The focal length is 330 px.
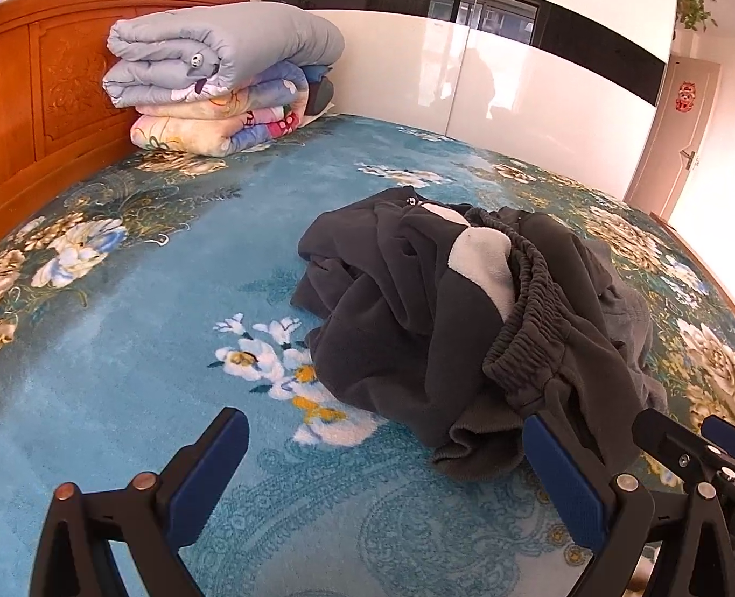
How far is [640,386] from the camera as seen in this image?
0.755 ft

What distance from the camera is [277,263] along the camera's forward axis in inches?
16.33

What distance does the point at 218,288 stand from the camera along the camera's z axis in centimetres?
36.5

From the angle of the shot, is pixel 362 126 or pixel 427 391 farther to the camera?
pixel 362 126

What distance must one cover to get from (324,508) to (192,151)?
0.87 m

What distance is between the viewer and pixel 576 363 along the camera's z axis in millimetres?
197

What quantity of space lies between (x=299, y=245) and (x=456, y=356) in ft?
0.90

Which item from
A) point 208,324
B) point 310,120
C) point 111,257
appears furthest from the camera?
point 310,120

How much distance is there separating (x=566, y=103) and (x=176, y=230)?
5.565 feet

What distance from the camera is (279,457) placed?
0.22 metres

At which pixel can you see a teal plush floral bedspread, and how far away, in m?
(107, 365), 0.253 m

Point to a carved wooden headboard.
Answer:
(27, 90)

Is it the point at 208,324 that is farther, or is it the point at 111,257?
the point at 111,257

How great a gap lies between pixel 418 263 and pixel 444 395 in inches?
4.37

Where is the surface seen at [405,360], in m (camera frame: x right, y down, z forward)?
(0.031, 0.050, 0.263)

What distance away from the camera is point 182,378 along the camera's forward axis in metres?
0.27

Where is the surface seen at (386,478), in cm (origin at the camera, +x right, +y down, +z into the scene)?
(1.3, 13.2, 21.8)

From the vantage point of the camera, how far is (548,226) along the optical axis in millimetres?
294

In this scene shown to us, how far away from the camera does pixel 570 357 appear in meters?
0.20
